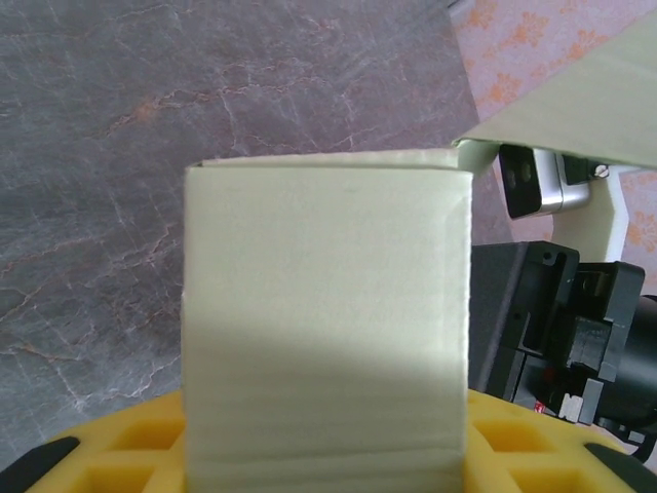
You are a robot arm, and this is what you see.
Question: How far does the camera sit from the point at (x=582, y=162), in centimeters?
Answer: It's 17.2 centimeters away.

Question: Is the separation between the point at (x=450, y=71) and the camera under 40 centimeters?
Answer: nope

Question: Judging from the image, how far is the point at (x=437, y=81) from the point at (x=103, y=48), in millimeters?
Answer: roughly 459 millimeters

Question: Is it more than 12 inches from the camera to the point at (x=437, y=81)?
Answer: yep

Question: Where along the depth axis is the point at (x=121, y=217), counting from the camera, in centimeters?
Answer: About 21.8 centimeters.

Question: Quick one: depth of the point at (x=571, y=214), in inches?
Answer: 7.4 inches, roughly.

